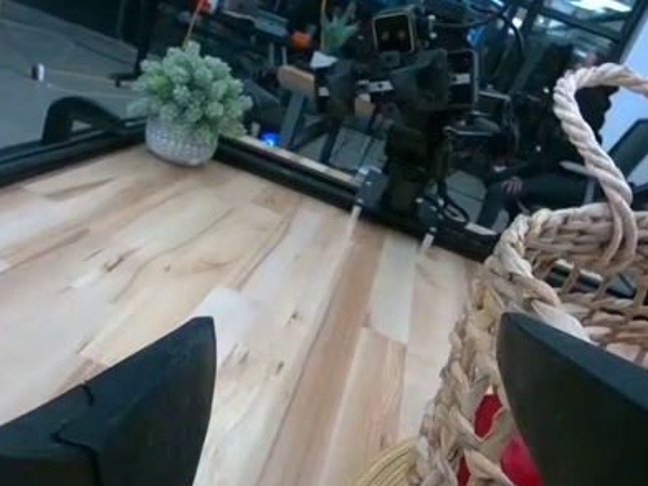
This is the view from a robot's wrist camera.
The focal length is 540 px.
Camera-to-spot at pixel 257,478 range (cm)? 29.9
Depth-wise, which is further back, the spot at pixel 129,260 or the spot at pixel 210,60? spot at pixel 210,60
What's the camera's distance to the spot at pixel 301,268 (cm)? 55.3
How much farther from the camera is the spot at pixel 27,5 than the spot at pixel 404,174 (cm)? 401.7
Estimate depth: the spot at pixel 627,414. (in cm) 7.0
What's the as-the-crow-flies distance from the spot at pixel 301,268 to the spot at pixel 404,174 (cm)? 26.6
Work out how far the spot at pixel 27,5 is from the spot at pixel 210,60. (in cm) 520.1
